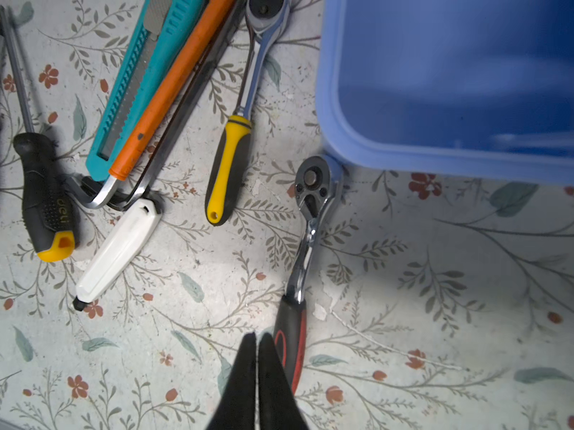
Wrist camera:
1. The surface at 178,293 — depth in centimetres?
~16.9 cm
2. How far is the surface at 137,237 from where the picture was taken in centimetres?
~15.5 cm
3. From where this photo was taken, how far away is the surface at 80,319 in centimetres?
~17.3 cm
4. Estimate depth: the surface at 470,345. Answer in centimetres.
~16.6 cm
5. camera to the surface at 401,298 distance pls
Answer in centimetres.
~16.5 cm
